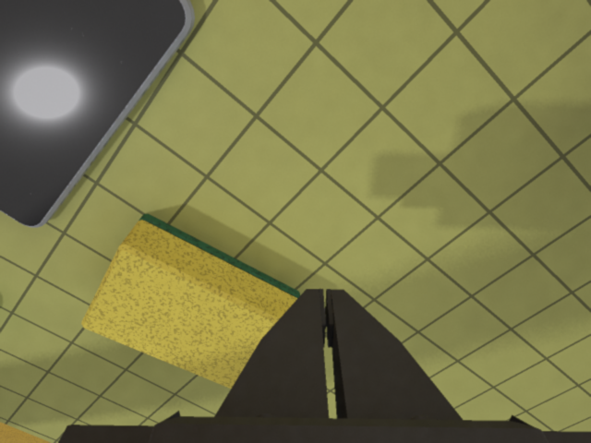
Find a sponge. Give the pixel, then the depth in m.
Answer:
(186,302), 0.194 m

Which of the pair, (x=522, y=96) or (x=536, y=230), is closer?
(x=522, y=96)

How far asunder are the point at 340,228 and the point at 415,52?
92 millimetres

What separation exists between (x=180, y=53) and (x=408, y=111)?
0.104 meters

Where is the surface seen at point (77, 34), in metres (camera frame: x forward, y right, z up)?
(0.154, -0.088, 0.076)

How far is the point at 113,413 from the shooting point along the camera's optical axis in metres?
0.300

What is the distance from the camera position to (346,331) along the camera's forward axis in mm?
122

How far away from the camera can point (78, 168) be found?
184 millimetres

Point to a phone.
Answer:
[73,88]

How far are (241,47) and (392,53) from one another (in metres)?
0.065

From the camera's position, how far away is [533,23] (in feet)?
0.509

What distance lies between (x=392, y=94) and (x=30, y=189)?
0.182m

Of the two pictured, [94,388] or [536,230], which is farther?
[94,388]

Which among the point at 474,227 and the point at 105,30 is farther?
the point at 474,227

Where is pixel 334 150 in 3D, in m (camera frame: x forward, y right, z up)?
(0.185, 0.019, 0.034)

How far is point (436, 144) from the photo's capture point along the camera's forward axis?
0.597 feet

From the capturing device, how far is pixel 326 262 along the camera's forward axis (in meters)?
0.219

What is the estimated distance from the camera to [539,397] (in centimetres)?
27.6

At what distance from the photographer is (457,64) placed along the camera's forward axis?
16.4cm
